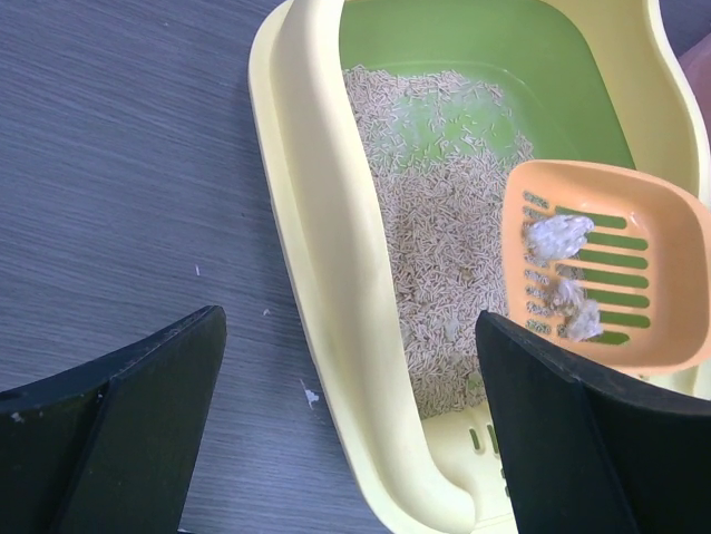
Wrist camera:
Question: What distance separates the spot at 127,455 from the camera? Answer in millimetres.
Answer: roughly 85 millimetres

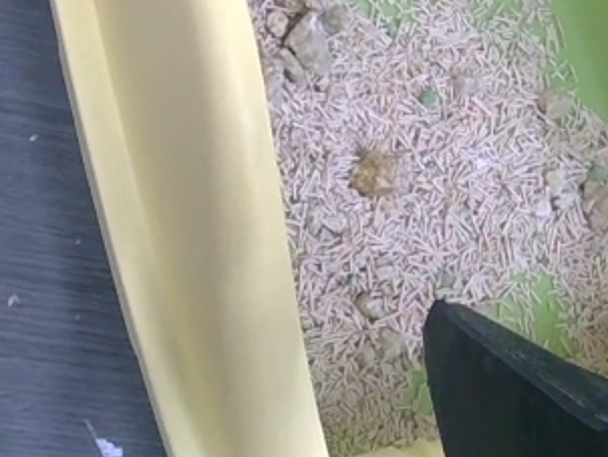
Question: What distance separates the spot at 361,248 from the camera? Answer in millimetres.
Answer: roughly 331 millimetres

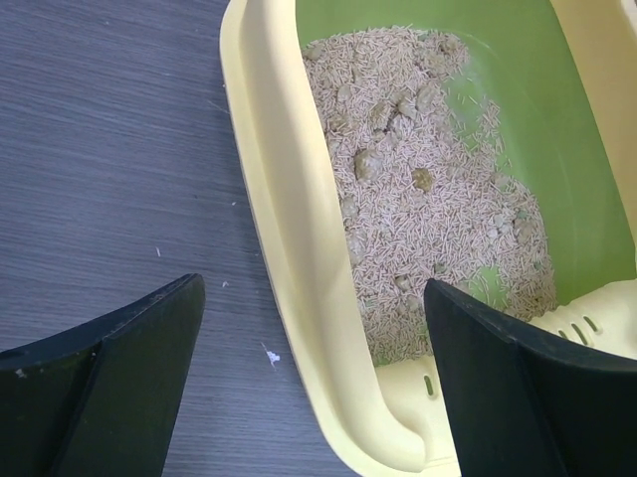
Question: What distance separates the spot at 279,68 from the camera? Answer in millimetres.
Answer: roughly 191 millimetres

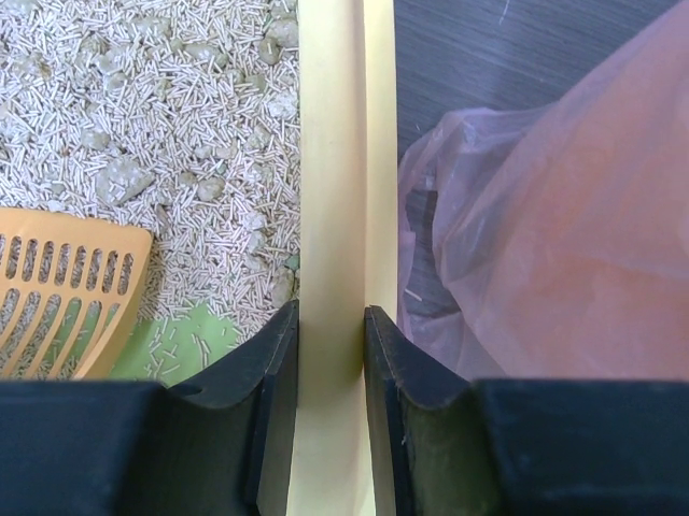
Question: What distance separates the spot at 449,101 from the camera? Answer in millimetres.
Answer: roughly 247 millimetres

